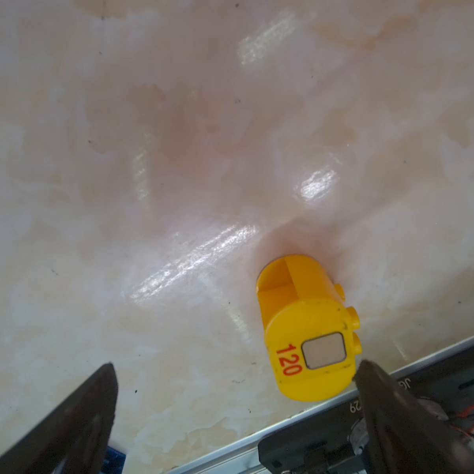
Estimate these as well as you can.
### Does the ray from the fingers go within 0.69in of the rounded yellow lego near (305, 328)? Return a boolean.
false

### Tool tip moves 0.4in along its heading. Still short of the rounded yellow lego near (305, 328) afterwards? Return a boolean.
true

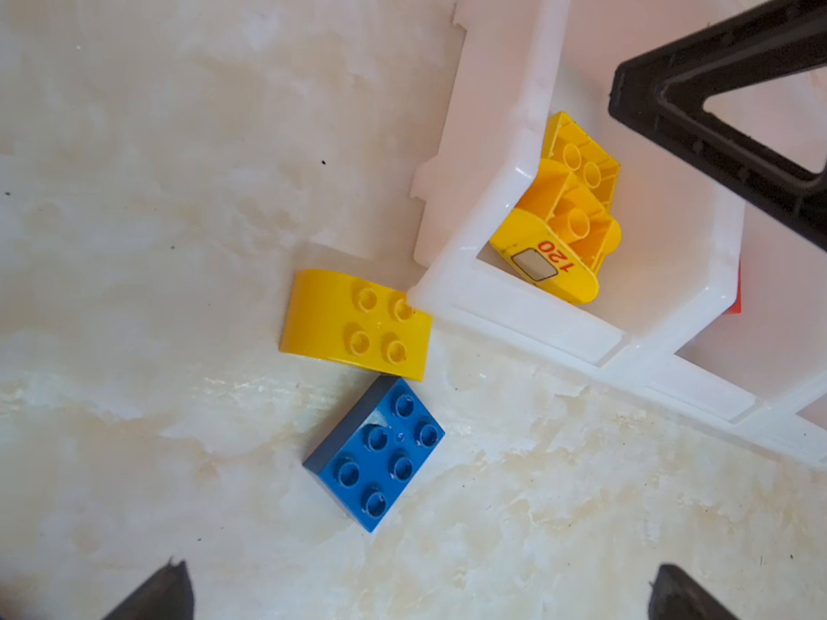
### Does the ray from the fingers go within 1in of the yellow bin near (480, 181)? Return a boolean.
false

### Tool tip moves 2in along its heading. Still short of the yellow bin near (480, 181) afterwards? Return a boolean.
true

